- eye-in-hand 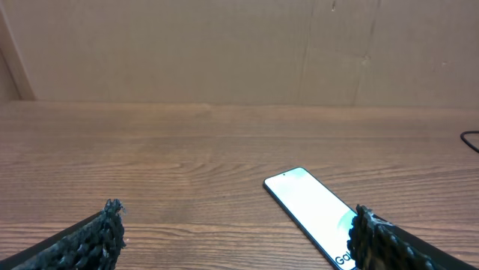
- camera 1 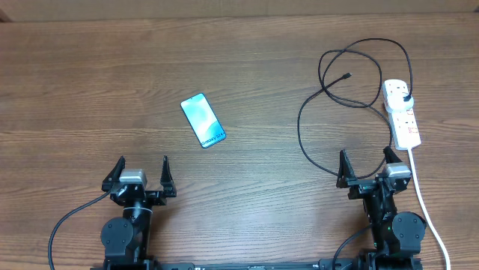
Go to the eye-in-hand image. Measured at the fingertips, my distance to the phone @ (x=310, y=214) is 24 centimetres.
